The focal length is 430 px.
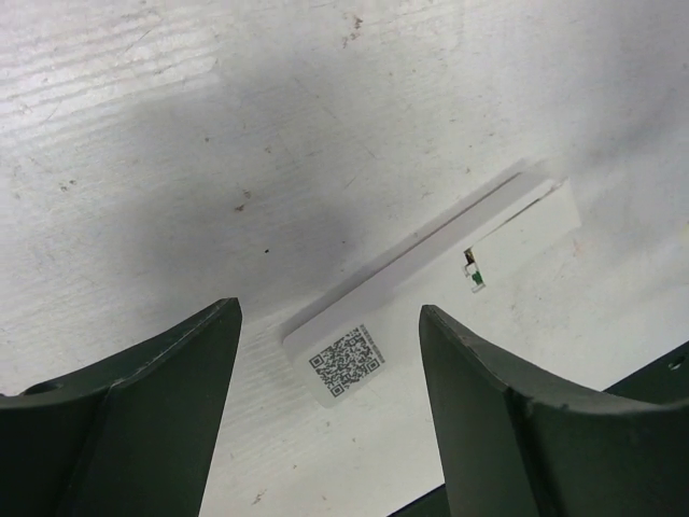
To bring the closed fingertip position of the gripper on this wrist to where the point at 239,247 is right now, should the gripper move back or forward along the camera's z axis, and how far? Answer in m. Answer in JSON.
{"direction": "forward", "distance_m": 0.025}

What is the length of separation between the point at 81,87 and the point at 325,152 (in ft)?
0.29

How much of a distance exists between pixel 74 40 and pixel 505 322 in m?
0.24

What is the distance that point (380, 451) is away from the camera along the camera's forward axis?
242mm

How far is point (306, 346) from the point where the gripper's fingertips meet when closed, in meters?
0.03

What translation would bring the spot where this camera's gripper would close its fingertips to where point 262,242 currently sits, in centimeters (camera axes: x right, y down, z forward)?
(-2.8, -2.6, 2.8)

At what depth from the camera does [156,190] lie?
0.16 metres

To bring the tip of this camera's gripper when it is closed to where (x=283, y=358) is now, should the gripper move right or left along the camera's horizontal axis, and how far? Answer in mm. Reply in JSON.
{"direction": "left", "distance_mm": 22}

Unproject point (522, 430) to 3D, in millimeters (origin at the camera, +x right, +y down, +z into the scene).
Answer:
(28, 26, 65)

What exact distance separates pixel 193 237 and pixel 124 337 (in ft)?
0.16

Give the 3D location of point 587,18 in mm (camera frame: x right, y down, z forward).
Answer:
(117, -116, 199)

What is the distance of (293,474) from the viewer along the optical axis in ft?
0.73

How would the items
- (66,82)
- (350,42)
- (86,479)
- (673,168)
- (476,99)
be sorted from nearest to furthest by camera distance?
1. (86,479)
2. (66,82)
3. (350,42)
4. (476,99)
5. (673,168)

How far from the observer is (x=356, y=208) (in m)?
0.19

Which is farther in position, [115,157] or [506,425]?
[115,157]

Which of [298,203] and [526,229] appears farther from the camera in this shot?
[526,229]

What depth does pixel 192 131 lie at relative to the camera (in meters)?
0.15

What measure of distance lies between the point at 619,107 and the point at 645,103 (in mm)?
20

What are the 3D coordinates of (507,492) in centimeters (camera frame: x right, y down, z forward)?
(2.8, 3.9, 7.2)

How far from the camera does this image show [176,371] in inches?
3.76

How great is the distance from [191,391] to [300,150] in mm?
103

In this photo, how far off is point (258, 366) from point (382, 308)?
64mm

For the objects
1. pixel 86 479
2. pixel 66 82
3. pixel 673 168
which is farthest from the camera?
pixel 673 168

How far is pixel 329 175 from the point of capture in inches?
7.02

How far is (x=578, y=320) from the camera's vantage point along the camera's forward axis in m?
0.27

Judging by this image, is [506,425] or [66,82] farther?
[66,82]

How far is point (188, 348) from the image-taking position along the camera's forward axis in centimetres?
10.4
